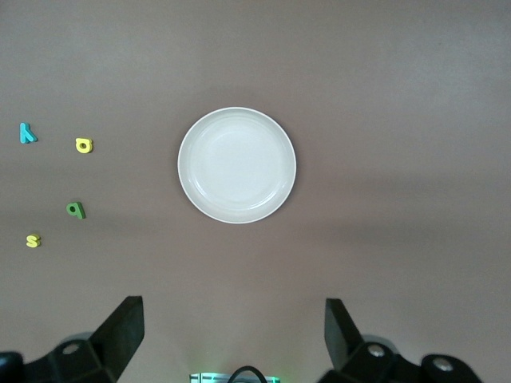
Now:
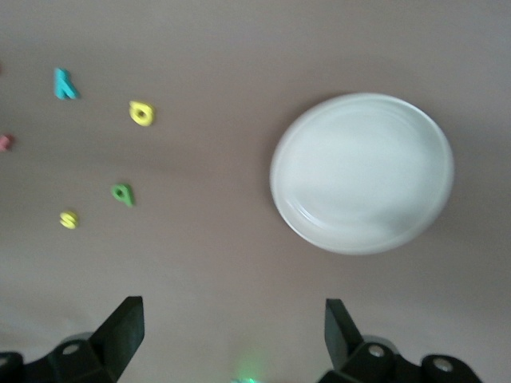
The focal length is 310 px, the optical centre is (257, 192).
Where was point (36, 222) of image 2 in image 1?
[6, 247]
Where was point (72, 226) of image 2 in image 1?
[36, 245]
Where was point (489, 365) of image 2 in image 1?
[383, 304]
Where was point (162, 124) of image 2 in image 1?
[99, 151]
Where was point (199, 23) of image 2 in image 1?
[115, 81]
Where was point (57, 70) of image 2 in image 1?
[21, 124]
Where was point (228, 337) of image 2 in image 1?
[177, 326]
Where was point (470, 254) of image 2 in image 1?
[334, 211]
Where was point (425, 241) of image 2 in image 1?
[300, 207]
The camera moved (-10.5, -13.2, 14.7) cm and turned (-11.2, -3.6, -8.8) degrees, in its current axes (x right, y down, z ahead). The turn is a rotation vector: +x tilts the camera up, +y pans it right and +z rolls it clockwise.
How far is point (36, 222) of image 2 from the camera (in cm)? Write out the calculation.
Same point in image 1: (6, 247)
Lens distortion: small
Without the rotation = (6, 247) rotated by (11.2, 3.6, 8.8) degrees = (37, 149)
Disparity in y = 149 - 222 = -73 px
Pixels from centre = 149 - 192 = -43 px
Depth = (focal length * move down - pixels from centre * move ahead) / disparity = (310 * (-13.2) - (-43) * 14.7) / (-73) = (-4092 - (-632.1)) / (-73) = -3459.9 / (-73) = 47.4 cm
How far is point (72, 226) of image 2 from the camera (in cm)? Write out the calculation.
Same point in image 1: (36, 245)
Lens distortion: small
Without the rotation = (36, 245) rotated by (11.2, 3.6, 8.8) degrees = (64, 152)
Disparity in y = 152 - 226 = -74 px
Pixels from centre = 152 - 192 = -40 px
Depth = (focal length * move down - pixels from centre * move ahead) / disparity = (310 * (-13.2) - (-40) * 14.7) / (-74) = (-4092 - (-588)) / (-74) = -3504 / (-74) = 47.4 cm
